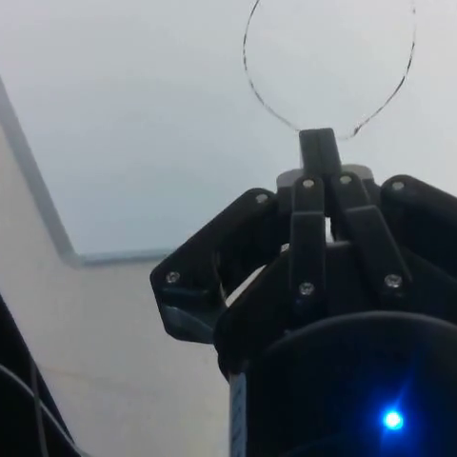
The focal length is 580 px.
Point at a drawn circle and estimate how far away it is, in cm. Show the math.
Location: (328, 67)
Edges: (245, 69), (408, 69)
Span in pixels = 408 - 245 = 163 px
True span ≈ 13.3 cm
Depth = focal length × true span / span in pixels = 580 × 13.3 / 163 = 47.3 cm
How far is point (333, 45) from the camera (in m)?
0.463
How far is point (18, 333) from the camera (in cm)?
77.9
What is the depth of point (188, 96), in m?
0.497
